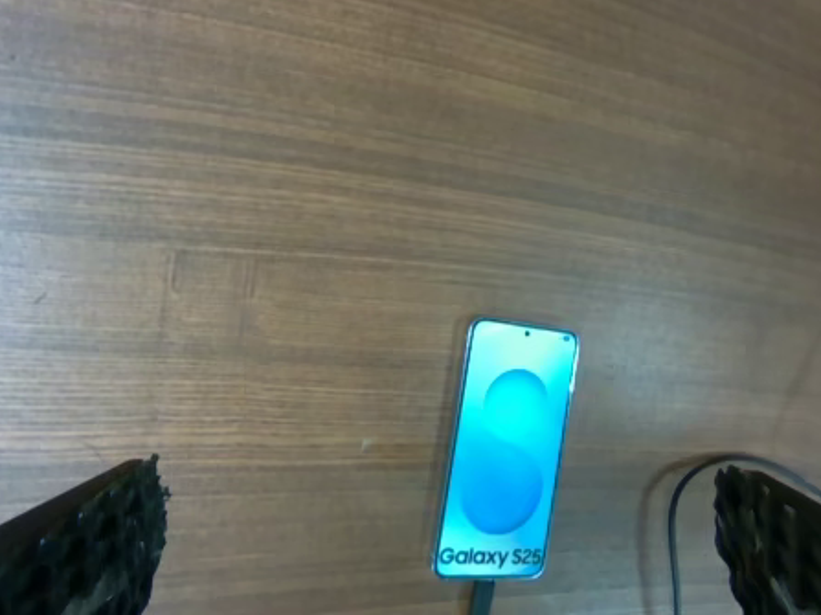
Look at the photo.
> Would you say the phone located at x=518, y=357 is left or right of the gripper?
Right.
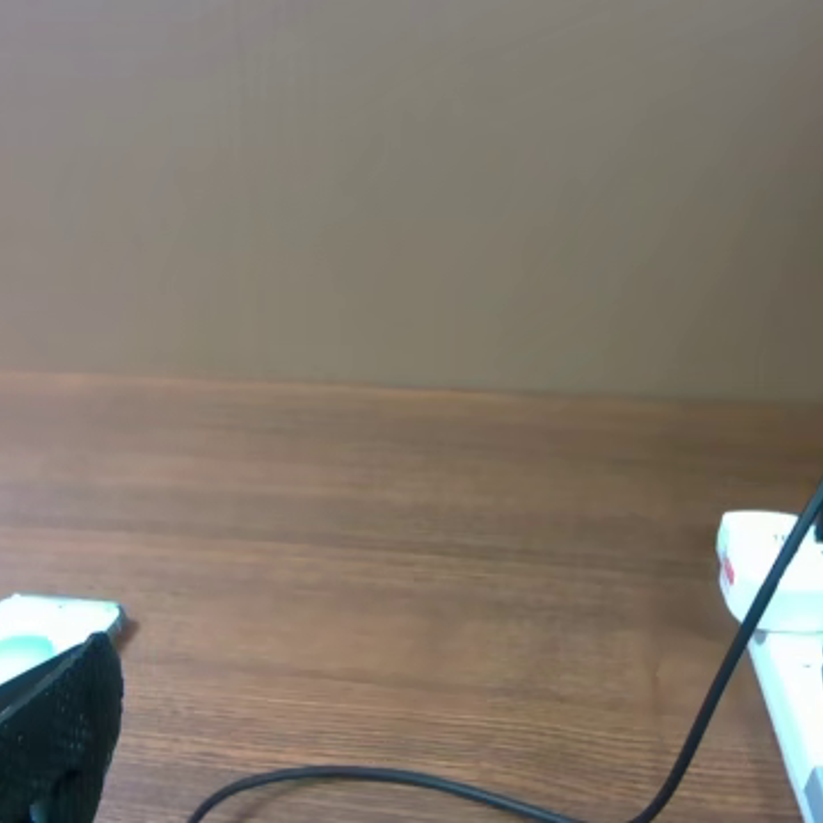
> Would you say the phone located at x=33, y=627 is left or right of the gripper?
Left.
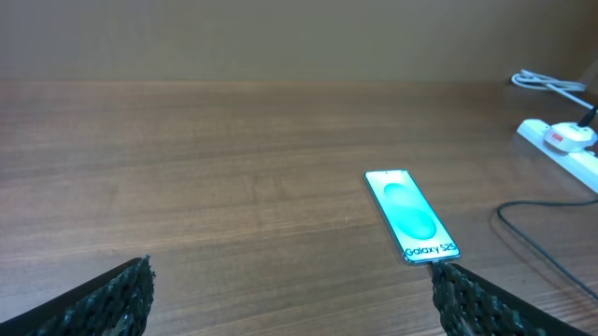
> Would you say the phone located at x=424, y=239 is left or right of the gripper?
Right.
